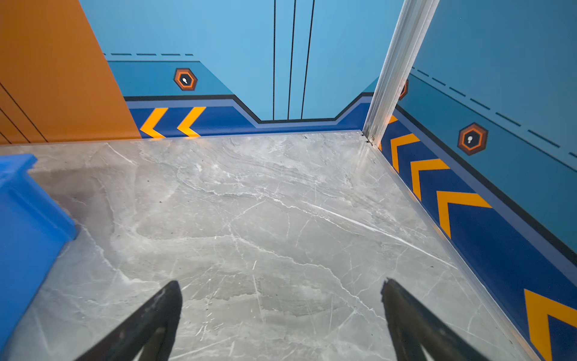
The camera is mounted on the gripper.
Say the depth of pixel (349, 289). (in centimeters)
25.3 cm
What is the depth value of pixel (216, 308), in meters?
0.233 m
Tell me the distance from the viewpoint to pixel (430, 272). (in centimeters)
27.2 cm
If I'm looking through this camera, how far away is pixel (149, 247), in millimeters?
281 mm
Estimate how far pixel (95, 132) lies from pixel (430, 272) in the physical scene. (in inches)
27.5 in
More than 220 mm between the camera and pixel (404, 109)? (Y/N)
Y
